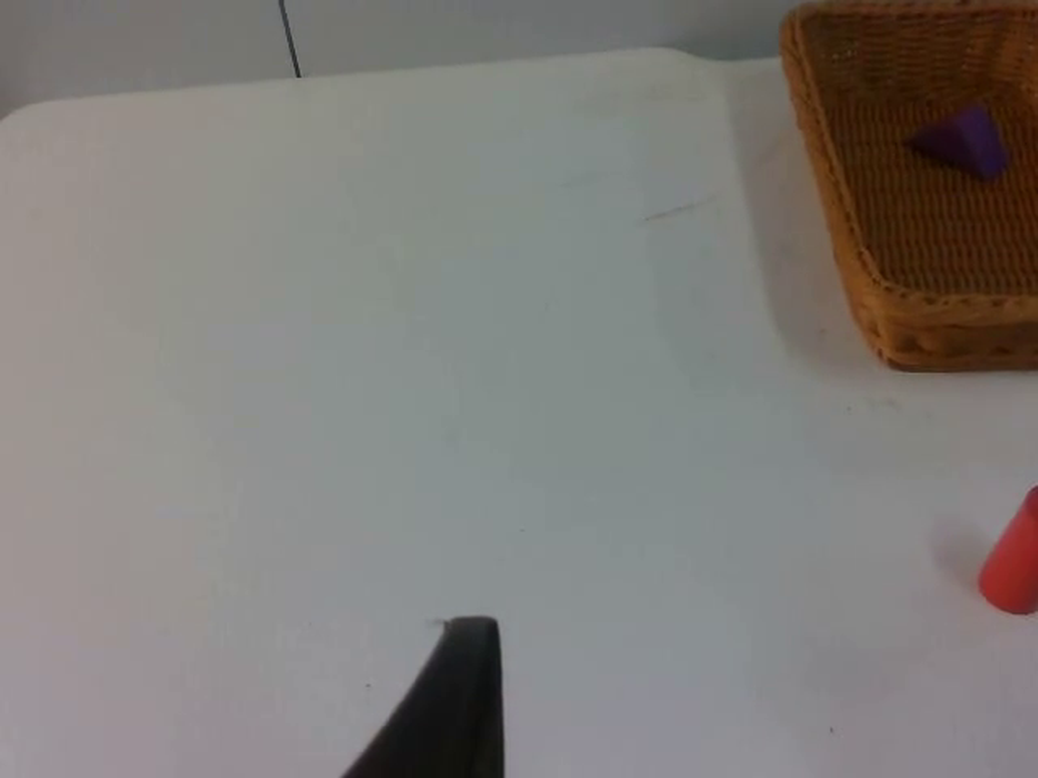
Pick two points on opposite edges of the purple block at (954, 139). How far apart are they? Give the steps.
Physical span ≈ 3.7 cm
Opposite edges: (945, 119), (969, 172)
Span in pixels = √((969 - 945)² + (172 - 119)²) = 58 px
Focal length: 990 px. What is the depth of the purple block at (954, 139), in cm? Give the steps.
Distance = focal length × physical span / span in pixels = 990 × 3.7 / 58 = 63.2 cm
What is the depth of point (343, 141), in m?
0.69
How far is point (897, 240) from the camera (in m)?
0.60
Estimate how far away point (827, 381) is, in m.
0.53
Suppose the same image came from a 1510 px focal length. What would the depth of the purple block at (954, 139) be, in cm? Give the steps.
Distance = focal length × physical span / span in pixels = 1510 × 3.7 / 58 = 96.3 cm
